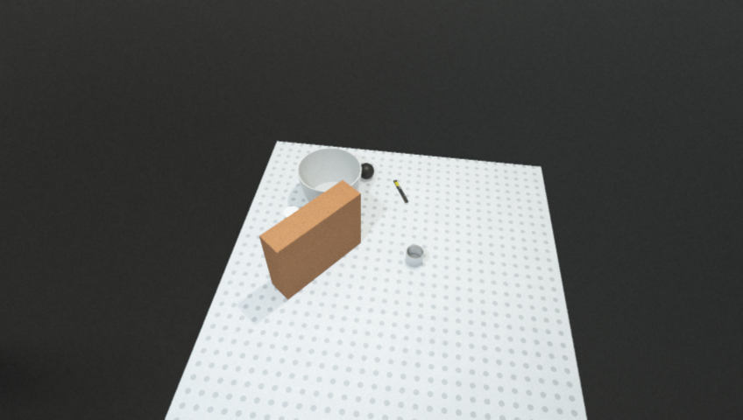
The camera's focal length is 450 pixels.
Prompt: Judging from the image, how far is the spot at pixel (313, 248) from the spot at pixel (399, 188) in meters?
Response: 0.321 metres

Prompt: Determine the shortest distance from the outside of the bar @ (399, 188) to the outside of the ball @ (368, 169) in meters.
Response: 0.050 metres

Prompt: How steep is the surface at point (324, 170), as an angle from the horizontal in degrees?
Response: 76 degrees

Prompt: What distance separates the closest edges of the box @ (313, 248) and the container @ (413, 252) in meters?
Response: 0.101 metres

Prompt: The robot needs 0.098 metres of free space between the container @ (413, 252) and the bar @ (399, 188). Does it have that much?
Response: yes

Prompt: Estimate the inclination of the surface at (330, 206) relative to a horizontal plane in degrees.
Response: 1 degree

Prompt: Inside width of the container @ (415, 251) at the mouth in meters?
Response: 0.033 metres

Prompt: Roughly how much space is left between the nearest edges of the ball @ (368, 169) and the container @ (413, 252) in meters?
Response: 0.229 metres

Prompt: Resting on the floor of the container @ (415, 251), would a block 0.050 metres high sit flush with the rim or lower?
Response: no

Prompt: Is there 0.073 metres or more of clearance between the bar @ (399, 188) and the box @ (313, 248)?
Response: yes

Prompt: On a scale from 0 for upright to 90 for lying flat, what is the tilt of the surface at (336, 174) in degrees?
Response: 17 degrees

